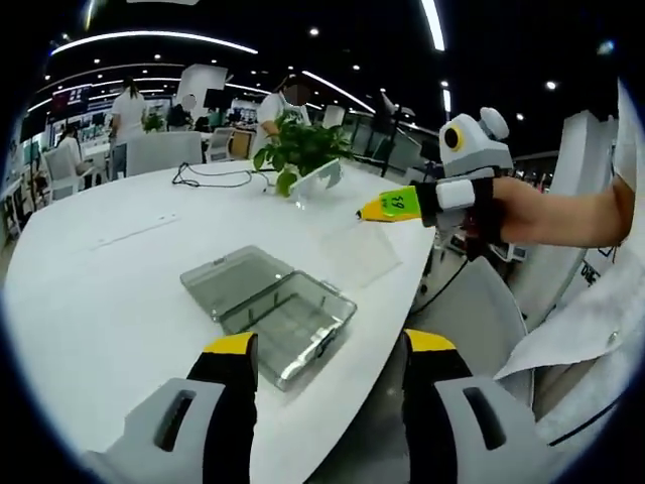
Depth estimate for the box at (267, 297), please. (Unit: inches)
11.6in
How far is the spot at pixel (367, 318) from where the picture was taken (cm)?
34.0cm
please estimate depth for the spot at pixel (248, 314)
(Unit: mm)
267mm
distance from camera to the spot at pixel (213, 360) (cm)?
7.3cm
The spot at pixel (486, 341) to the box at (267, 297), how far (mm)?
307mm
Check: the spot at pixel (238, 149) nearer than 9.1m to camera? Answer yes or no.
yes
